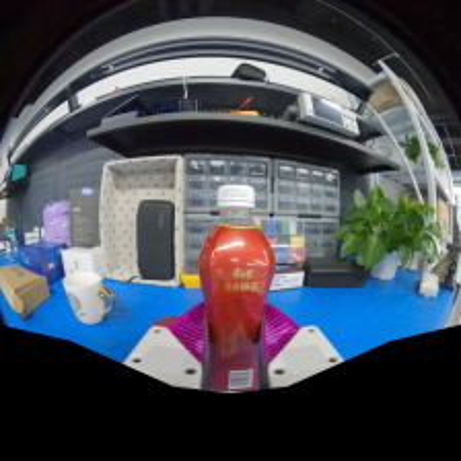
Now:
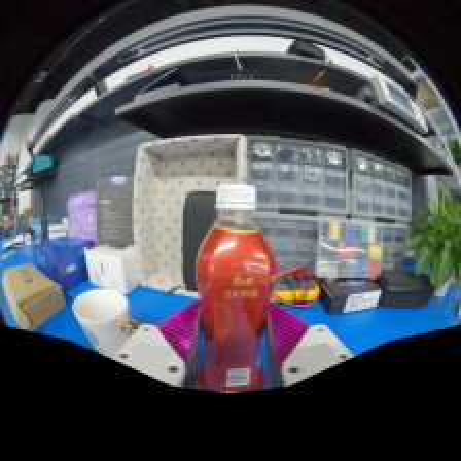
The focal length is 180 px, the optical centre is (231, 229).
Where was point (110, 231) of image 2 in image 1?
[80, 234]
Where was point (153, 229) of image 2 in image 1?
[114, 231]
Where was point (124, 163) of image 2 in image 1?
[88, 176]
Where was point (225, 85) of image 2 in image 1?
[169, 117]
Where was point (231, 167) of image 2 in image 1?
[172, 181]
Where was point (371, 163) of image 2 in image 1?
[294, 169]
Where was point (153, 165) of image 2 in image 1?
[114, 179]
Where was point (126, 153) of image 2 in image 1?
[90, 167]
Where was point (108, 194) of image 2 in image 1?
[78, 203]
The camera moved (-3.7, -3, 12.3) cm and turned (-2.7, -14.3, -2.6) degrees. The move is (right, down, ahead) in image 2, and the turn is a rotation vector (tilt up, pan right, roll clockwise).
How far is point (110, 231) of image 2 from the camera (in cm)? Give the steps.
In image 1: (80, 234)
Lens distortion: too large to triangulate
Estimated depth ~ 42.0 cm
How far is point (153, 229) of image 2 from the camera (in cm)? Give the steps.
In image 1: (114, 231)
Lens distortion: too large to triangulate
Estimated depth ~ 44.7 cm
